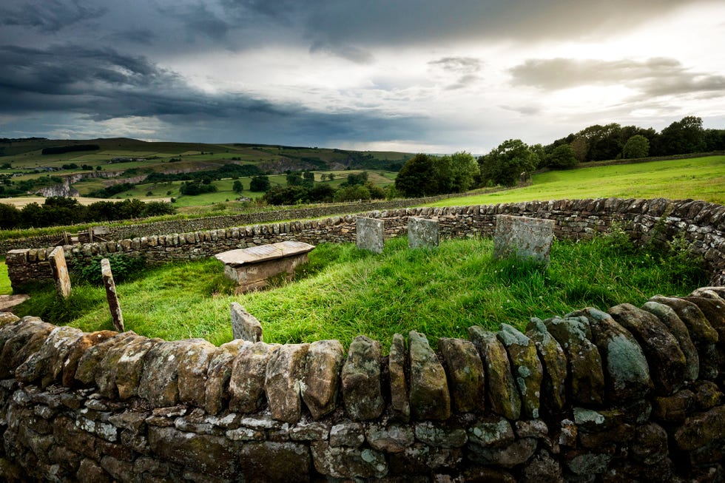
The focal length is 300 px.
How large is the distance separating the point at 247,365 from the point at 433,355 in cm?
135

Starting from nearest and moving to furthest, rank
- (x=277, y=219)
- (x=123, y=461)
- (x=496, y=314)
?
(x=123, y=461)
(x=496, y=314)
(x=277, y=219)

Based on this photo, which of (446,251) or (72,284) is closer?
(446,251)

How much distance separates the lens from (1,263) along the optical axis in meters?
16.1

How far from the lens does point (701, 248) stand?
189 inches

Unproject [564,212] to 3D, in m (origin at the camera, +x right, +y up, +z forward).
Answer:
(5.71, 0.82, 8.48)

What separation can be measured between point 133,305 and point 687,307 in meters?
9.82

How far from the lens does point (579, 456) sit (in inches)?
75.7

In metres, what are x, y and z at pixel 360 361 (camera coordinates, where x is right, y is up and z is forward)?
(-0.01, -0.83, 2.06)

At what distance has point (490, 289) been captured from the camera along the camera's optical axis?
15.0 feet

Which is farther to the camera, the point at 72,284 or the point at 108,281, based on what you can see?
the point at 72,284

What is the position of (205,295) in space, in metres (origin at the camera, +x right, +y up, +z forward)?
(-4.20, -1.44, 8.00)

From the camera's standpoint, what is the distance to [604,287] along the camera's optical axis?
13.7ft

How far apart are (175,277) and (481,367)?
10068 mm

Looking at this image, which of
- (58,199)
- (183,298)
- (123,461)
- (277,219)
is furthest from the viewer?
(58,199)

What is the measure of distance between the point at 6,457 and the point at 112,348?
6.62ft

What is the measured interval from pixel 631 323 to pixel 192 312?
707cm

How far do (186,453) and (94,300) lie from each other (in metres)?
8.08

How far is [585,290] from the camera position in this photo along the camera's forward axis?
416cm

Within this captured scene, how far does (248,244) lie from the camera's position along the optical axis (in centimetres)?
1155

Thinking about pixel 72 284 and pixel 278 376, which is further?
pixel 72 284

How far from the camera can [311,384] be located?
2018 millimetres

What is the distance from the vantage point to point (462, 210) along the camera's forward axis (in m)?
11.1
